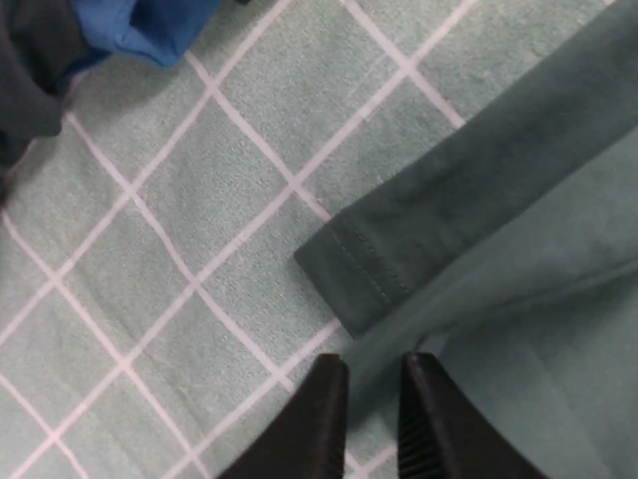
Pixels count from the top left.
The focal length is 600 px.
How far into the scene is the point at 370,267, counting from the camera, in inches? 6.7in
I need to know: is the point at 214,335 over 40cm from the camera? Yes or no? no
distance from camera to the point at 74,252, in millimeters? 219mm
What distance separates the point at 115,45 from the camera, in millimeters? 175mm
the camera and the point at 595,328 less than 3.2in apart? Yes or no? no
